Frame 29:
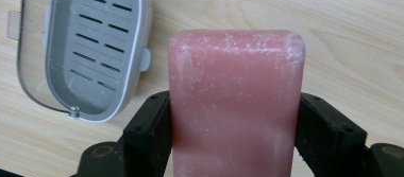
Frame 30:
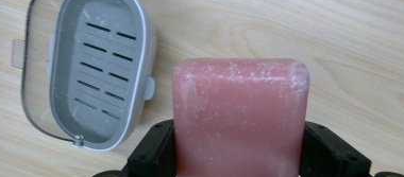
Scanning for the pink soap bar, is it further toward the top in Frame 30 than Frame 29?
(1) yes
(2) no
(2) no
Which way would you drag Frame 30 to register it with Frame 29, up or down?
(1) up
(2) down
(1) up
